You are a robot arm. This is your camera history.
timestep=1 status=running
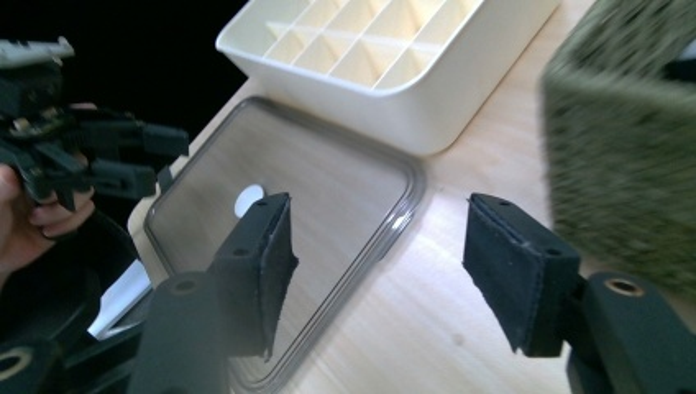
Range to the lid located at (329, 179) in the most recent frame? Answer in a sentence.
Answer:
The camera is separated from the lid located at (329, 179) in the most recent frame by 30.3 cm.
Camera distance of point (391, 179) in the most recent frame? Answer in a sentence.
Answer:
The z-distance from the camera to point (391, 179) in the most recent frame is 27.0 cm.
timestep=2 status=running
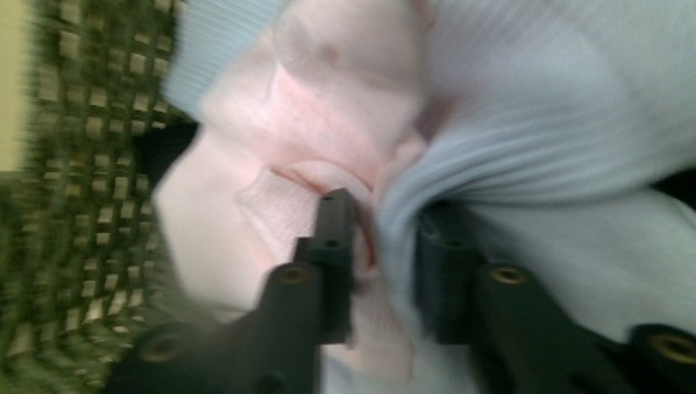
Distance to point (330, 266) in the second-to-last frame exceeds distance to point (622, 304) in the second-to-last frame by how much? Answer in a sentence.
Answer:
The depth of point (330, 266) in the second-to-last frame exceeds that of point (622, 304) in the second-to-last frame by 19.8 cm.
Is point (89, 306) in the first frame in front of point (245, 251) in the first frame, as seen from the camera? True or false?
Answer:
false
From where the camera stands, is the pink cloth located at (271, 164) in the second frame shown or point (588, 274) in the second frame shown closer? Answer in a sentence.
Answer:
Out of the pink cloth located at (271, 164) in the second frame shown and point (588, 274) in the second frame shown, closest to the camera is point (588, 274) in the second frame shown.
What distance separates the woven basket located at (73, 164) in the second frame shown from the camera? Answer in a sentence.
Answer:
Along the camera's viewing axis, the woven basket located at (73, 164) in the second frame shown is 14.2 cm out.
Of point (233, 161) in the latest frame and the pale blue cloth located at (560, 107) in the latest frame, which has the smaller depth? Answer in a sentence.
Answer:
Between point (233, 161) in the latest frame and the pale blue cloth located at (560, 107) in the latest frame, the one closer to the camera is the pale blue cloth located at (560, 107) in the latest frame.
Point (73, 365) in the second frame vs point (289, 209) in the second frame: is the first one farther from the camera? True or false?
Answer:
true
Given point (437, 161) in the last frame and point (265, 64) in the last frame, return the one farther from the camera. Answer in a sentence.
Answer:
Of point (437, 161) in the last frame and point (265, 64) in the last frame, the more remote from the camera is point (265, 64) in the last frame.
